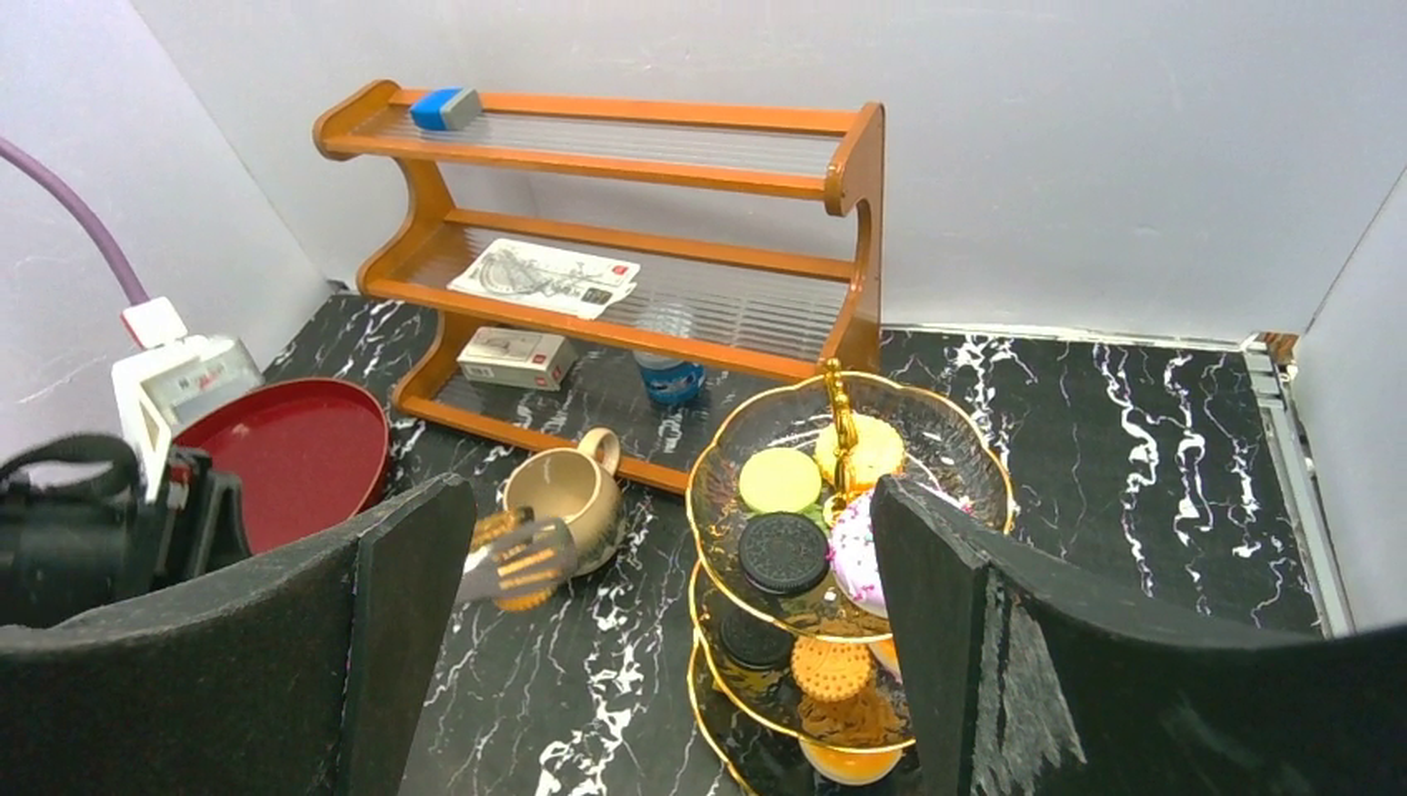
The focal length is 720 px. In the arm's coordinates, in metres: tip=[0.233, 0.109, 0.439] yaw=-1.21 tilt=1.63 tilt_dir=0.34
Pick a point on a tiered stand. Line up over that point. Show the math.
Tiered stand: at (944, 440)
Going straight down, the gripper lands: below the image
Offset right in the image ≈ 0.107 m
Offset up in the image ≈ 0.156 m
Image right, in the arm's axes = (cos(yaw), sin(yaw)) = (cos(-1.21), sin(-1.21)) = (0.353, -0.936)
Image up, in the arm's axes = (-sin(yaw), cos(yaw)) = (0.936, 0.353)
Move = offset right × image right + offset up × image up = 0.107 × (0.353, -0.936) + 0.156 × (0.936, 0.353) = (0.184, -0.045) m
Goal = tip + move = (0.233, 0.109) + (0.184, -0.045) = (0.417, 0.064) m
Length of the move = √(0.184² + (-0.045)²) = 0.189 m
Lined up to begin with (within 0.02 m)? 0.189 ≥ 0.02, so no
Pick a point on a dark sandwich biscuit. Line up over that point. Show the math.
Dark sandwich biscuit: at (780, 554)
Going straight down, the gripper lands: below the image
Offset right in the image ≈ 0.014 m
Offset up in the image ≈ 0.100 m
Image right, in the arm's axes = (cos(yaw), sin(yaw)) = (cos(-1.21), sin(-1.21)) = (0.353, -0.936)
Image up, in the arm's axes = (-sin(yaw), cos(yaw)) = (0.936, 0.353)
Move = offset right × image right + offset up × image up = 0.014 × (0.353, -0.936) + 0.100 × (0.936, 0.353) = (0.099, 0.022) m
Goal = tip + move = (0.233, 0.109) + (0.099, 0.022) = (0.332, 0.131) m
Length of the move = √(0.099² + 0.022²) = 0.101 m
Lined up to begin with (within 0.02 m)? 0.101 ≥ 0.02, so no
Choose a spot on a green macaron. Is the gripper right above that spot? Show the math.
Green macaron: at (780, 481)
Going straight down, the gripper lands: below the image
Offset right in the image ≈ 0.018 m
Offset up in the image ≈ 0.148 m
Image right, in the arm's axes = (cos(yaw), sin(yaw)) = (cos(-1.21), sin(-1.21)) = (0.353, -0.936)
Image up, in the arm's axes = (-sin(yaw), cos(yaw)) = (0.936, 0.353)
Move = offset right × image right + offset up × image up = 0.018 × (0.353, -0.936) + 0.148 × (0.936, 0.353) = (0.145, 0.035) m
Goal = tip + move = (0.233, 0.109) + (0.145, 0.035) = (0.378, 0.144) m
Length of the move = √(0.145² + 0.035²) = 0.149 m
Lined up (within 0.02 m)? 0.149 ≥ 0.02, so no
